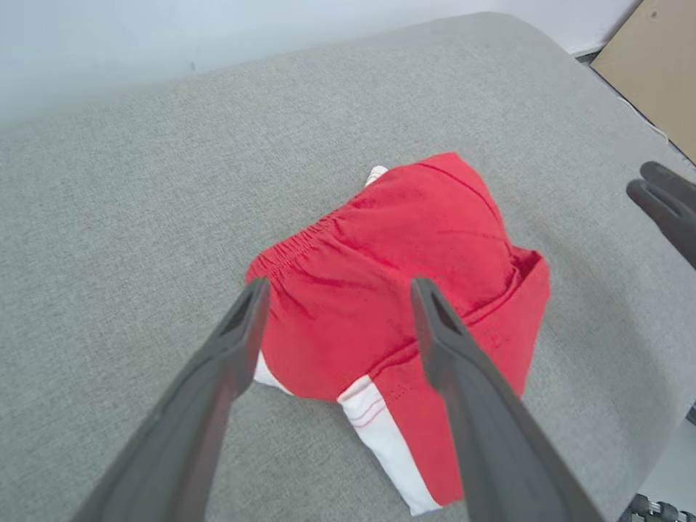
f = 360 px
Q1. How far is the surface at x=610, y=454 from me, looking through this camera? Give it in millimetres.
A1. Somewhere near 234 millimetres.

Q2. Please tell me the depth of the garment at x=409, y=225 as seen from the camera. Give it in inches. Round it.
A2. The garment at x=409, y=225 sits about 7 inches away.

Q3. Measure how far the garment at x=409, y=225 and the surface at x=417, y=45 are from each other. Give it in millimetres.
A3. My estimate is 327 millimetres.

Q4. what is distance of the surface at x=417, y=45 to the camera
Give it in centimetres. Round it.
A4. Looks like 40 centimetres.

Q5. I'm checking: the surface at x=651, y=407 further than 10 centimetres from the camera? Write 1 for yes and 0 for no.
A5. 1

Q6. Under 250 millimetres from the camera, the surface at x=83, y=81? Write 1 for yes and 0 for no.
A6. 0

